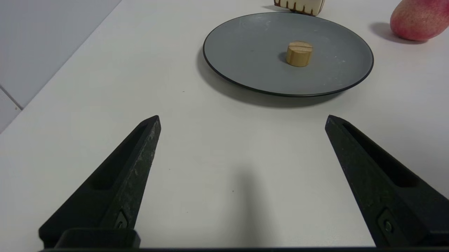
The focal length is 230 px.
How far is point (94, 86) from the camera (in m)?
0.30
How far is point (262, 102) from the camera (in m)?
0.26
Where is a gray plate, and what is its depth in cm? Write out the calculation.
Position in the image: (246, 70)
Edge pixels: (203, 54), (373, 54)
Size in the image = 373 - 203 = 170 px
True size ≈ 21.7 cm
Depth = focal length · true size / size in the image = 230 · 21.7 / 170 = 29.4 cm
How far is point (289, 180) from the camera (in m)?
0.20
